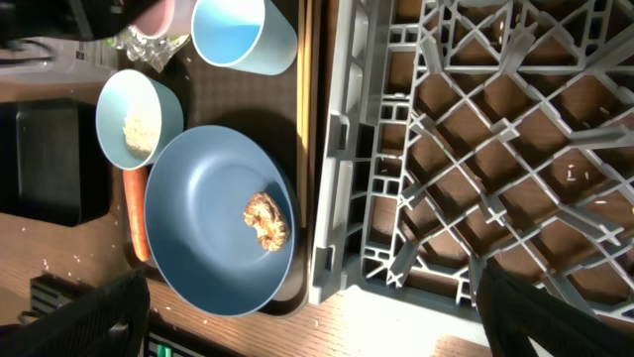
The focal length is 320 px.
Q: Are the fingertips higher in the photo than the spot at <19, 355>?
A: Yes
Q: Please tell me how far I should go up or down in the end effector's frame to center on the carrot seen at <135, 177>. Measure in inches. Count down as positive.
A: 4.0
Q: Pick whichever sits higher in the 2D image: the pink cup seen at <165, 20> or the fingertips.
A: The pink cup seen at <165, 20>
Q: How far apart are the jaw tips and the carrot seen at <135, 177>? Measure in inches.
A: 15.6
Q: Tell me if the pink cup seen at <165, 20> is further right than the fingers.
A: No
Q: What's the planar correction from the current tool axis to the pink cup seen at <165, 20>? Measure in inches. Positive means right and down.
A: [-5.4, -3.1]
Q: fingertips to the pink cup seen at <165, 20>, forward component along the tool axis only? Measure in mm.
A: 250
